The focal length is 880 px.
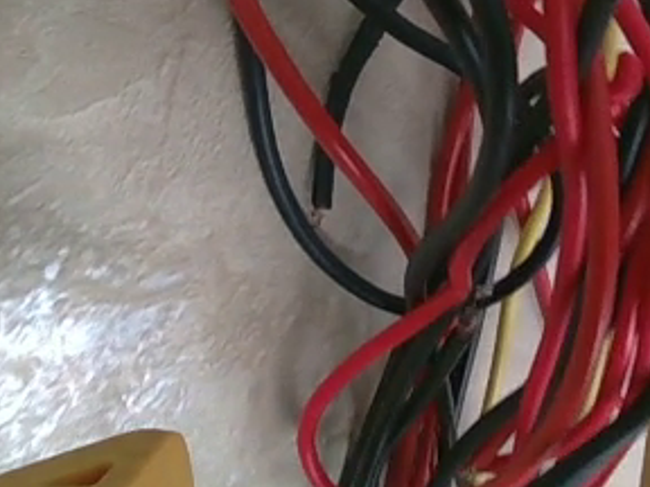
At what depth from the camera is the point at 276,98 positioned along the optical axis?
12.9cm

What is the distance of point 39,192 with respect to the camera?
0.368ft

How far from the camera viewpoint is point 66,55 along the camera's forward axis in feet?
0.35

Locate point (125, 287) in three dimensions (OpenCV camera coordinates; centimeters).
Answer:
(-2.7, 0.6, 12.6)

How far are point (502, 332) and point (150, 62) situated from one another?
0.337 ft

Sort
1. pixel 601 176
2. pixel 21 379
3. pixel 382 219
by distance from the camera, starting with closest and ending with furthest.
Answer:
pixel 601 176 → pixel 21 379 → pixel 382 219

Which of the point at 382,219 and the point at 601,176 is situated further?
the point at 382,219

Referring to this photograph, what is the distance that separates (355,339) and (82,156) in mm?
65

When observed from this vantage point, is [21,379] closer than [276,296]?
Yes

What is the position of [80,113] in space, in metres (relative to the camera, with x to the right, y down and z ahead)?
(-0.030, -0.016, 0.111)

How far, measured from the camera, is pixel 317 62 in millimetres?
131

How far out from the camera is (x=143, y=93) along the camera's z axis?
115mm

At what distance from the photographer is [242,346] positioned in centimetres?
14.4

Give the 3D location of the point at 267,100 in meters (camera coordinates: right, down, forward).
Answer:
(-0.008, -0.021, 0.126)

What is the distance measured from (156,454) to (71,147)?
0.04m

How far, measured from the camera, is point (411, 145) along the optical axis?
5.93 inches

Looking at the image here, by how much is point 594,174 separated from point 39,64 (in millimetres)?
66

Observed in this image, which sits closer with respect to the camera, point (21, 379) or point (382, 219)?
point (21, 379)

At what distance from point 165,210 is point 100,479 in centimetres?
4.8

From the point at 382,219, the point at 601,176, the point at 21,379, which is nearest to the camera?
the point at 601,176

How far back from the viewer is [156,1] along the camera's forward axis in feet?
0.36

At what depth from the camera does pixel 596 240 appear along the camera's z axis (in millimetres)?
102

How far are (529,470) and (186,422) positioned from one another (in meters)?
0.05
